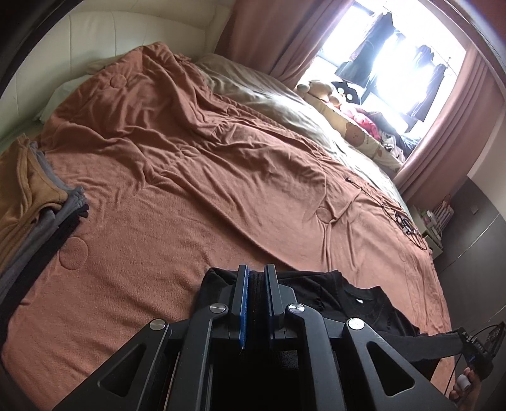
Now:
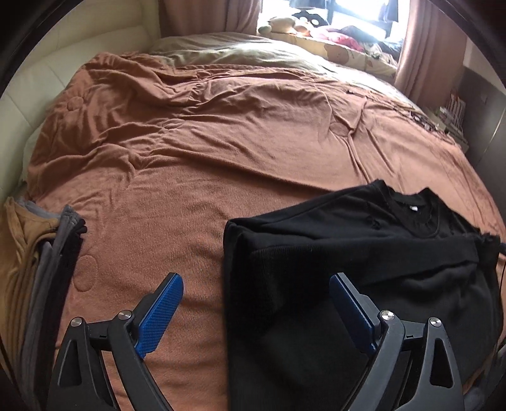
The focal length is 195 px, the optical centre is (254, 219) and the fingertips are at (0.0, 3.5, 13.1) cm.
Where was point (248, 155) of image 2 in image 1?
[241, 214]
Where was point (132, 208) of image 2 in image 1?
[134, 218]
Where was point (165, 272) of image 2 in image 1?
[148, 287]
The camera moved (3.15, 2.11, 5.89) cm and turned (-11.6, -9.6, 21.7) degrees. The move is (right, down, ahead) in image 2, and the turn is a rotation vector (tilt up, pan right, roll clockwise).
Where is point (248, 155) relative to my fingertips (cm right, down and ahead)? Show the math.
Match in image 1: (241, 214)
Lens distortion: too large to triangulate
Depth by eye ≈ 32.0 cm
Right of the camera ≈ -1.1 cm
Down from the camera ≈ -11.0 cm
From the fingertips = (right, down, depth) − fingertips = (-1.1, -11.0, 32.0) − (0.0, 3.5, 13.1) = (-1.1, -14.5, 18.9) cm
Between the fingers? no
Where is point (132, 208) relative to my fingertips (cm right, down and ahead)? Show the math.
Match in image 1: (134, 218)
Lens distortion: significant, but it mostly cancels in the depth
With the camera's turn undone = (134, 218) rotated by (11.6, 9.6, -21.7) degrees = (175, 216)
Disparity in x = 175 − 132 = 43 px
Pixels from centre = 175 − 254 = -79 px
Depth = (focal length × move right − pixels from centre × move ahead) / disparity = (195 × 3.15 − (-79) × 5.89) / 43 = (614.25 − (-465.31)) / 43 = 1079.56 / 43 = 25.1 cm
Right of the camera ≈ -18.2 cm
Down from the camera ≈ -1.7 cm
From the fingertips = (right, down, depth) − fingertips = (-18.2, -1.7, 25.1) − (0.0, 3.5, 13.1) = (-18.2, -5.2, 12.0) cm
Between the fingers? no
